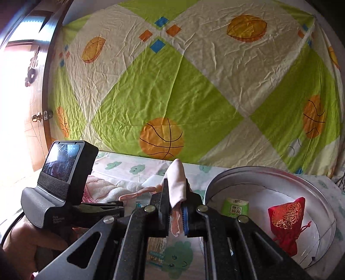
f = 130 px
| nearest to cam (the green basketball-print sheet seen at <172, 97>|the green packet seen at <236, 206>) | The green packet. |
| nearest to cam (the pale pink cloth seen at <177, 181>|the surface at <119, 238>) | The surface at <119, 238>. |
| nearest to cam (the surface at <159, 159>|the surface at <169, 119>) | The surface at <169, 119>. |
